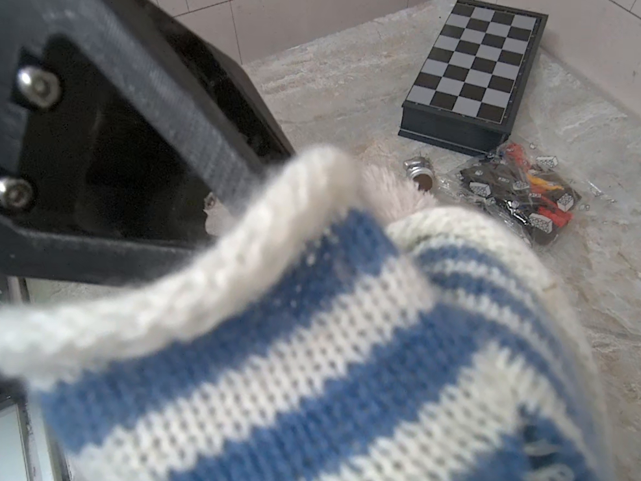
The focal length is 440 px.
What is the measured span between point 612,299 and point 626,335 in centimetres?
3.7

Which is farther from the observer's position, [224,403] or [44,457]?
[44,457]

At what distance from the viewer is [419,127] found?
0.548m

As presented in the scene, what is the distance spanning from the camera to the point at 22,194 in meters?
0.098

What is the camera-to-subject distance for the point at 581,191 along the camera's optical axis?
1.619ft

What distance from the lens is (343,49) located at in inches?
26.65

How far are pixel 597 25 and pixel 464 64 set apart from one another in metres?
0.197

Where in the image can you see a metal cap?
(418, 167)

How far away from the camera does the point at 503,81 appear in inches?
21.80

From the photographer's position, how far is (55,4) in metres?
0.088

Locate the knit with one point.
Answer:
(337, 420)

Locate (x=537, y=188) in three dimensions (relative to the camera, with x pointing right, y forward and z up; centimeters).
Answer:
(22.5, 46.3, 4.6)

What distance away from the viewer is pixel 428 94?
1.785ft

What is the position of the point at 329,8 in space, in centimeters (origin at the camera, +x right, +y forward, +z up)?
(1.5, 75.6, 33.3)

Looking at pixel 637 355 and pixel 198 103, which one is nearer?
pixel 198 103

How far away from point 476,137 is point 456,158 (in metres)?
0.029

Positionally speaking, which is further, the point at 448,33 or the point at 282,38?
the point at 282,38

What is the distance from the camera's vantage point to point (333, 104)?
60.0cm

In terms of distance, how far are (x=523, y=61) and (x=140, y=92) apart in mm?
594
